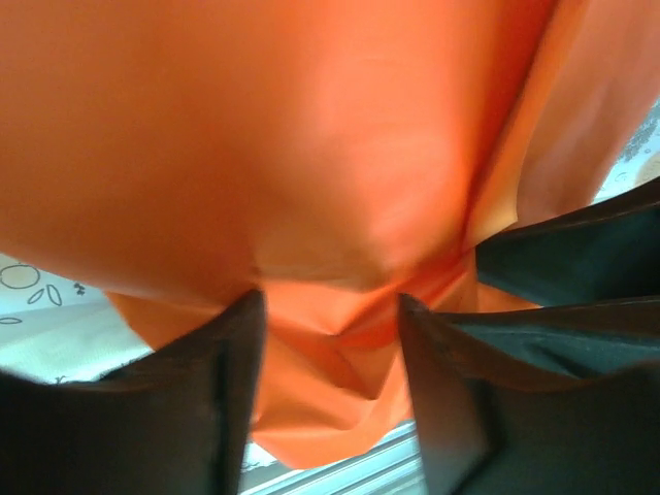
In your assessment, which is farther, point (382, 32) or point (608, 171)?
point (608, 171)

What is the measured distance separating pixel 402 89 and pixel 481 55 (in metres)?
0.034

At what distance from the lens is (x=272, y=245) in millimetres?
140

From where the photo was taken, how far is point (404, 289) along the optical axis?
176mm

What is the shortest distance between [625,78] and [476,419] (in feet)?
0.639

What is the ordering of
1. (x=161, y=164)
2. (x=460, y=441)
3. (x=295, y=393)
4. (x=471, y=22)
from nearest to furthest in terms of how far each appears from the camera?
(x=460, y=441) < (x=161, y=164) < (x=471, y=22) < (x=295, y=393)

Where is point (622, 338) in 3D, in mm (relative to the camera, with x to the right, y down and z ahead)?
(83, 25, 111)

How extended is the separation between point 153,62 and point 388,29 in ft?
0.228

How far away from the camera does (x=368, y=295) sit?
0.167 metres

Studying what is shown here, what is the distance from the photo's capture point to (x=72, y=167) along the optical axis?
0.103 meters

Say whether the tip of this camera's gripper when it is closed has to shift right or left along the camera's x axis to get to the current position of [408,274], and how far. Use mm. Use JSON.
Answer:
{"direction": "right", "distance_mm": 34}

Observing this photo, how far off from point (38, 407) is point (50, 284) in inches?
3.49

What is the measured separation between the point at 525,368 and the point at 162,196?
102mm

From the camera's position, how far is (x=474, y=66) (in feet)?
0.472

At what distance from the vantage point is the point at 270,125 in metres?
0.121

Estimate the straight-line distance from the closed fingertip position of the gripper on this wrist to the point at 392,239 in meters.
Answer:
0.035

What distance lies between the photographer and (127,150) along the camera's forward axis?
4.21 inches

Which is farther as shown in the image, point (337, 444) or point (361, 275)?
point (337, 444)

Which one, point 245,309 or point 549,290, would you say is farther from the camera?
point 549,290

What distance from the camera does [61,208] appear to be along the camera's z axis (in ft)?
0.349

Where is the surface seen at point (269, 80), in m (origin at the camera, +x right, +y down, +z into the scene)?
(-0.016, -0.048, 0.115)

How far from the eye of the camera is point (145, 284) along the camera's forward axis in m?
0.126

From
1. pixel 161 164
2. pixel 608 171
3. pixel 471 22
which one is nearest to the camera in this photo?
pixel 161 164

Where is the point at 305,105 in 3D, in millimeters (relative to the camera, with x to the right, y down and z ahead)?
(-6, -43, 123)

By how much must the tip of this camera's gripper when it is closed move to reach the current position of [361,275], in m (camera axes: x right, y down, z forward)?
(0.013, -0.008, 0.012)

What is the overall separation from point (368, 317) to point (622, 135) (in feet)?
0.528

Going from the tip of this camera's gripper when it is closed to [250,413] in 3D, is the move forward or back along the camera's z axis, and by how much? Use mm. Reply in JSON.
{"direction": "back", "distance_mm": 22}
